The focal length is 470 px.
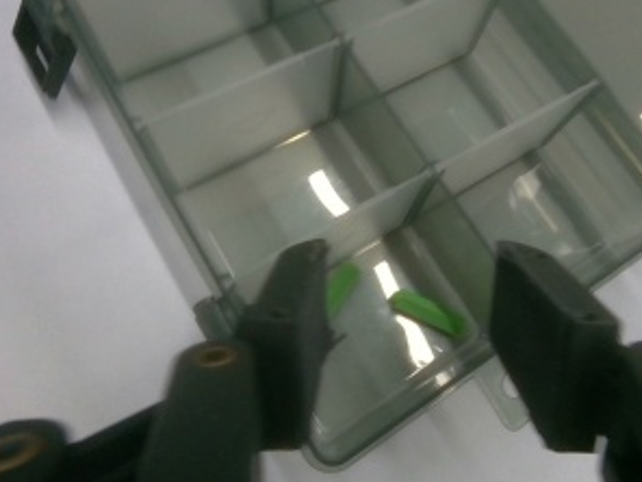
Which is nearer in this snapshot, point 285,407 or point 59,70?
point 285,407

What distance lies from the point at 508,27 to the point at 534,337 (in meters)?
0.164

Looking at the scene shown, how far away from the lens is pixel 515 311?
0.262ft

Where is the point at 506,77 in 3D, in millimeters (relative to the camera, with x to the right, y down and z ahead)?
(75, -66, 185)

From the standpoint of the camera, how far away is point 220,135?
147 millimetres

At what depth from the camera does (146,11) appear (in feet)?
0.512

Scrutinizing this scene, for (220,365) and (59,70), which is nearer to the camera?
(220,365)

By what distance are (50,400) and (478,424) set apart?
0.129 metres

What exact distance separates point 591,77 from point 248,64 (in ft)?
0.392

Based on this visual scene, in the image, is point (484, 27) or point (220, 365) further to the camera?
point (484, 27)

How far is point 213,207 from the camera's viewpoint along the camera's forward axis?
16.3 centimetres

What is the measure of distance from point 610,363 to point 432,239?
8.9 centimetres

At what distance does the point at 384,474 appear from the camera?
0.141 metres

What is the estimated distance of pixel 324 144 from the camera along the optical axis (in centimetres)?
17.1

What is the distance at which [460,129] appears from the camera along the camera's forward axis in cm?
17.7

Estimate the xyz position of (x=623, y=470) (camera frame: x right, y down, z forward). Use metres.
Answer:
(0.040, 0.030, 0.058)

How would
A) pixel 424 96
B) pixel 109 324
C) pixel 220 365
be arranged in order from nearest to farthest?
pixel 220 365, pixel 109 324, pixel 424 96

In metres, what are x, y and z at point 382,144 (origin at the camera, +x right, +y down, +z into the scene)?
(0.020, -0.030, 0.148)

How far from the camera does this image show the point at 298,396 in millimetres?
73

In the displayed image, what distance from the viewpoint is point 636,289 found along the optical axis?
0.161m

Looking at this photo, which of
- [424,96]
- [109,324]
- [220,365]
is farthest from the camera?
[424,96]

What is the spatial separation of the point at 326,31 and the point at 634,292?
0.141m
